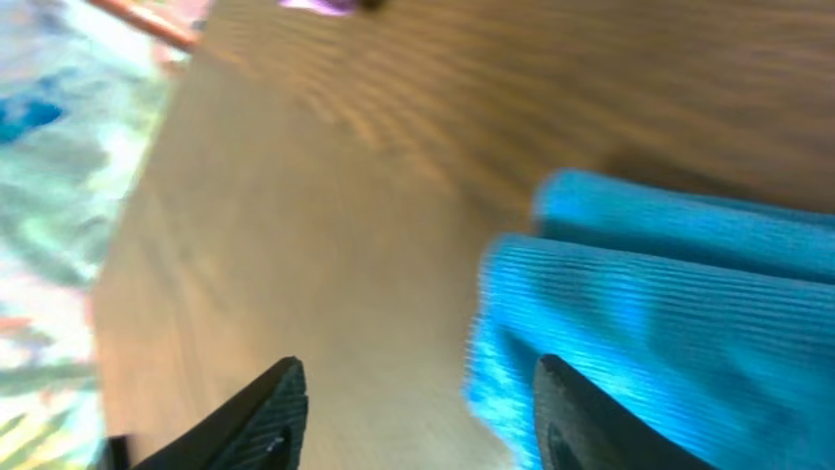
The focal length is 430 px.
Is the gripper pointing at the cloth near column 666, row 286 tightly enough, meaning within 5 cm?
nope
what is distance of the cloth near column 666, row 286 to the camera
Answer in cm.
about 10.8 cm
